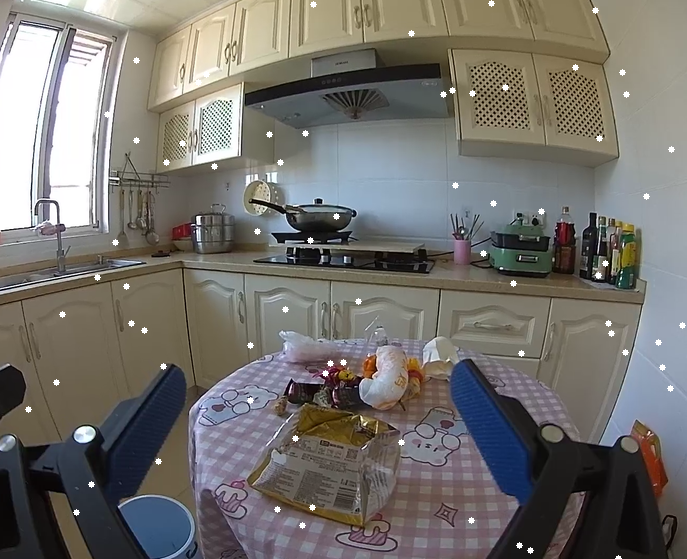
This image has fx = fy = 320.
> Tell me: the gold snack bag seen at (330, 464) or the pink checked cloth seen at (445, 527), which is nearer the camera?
pink checked cloth
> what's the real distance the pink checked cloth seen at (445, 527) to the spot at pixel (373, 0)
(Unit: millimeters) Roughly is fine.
1722
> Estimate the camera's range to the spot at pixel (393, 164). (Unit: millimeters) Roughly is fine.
1627
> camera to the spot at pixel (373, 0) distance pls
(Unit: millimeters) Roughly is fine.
1070
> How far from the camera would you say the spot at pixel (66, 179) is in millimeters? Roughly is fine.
1343
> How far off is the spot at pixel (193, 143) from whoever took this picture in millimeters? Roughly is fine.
1691
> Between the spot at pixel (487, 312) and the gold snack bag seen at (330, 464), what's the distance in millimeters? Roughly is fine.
896
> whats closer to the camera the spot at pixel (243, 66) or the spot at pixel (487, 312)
spot at pixel (487, 312)
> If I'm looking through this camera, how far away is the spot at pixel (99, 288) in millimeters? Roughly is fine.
1044
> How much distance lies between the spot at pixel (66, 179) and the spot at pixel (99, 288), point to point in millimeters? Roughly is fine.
975
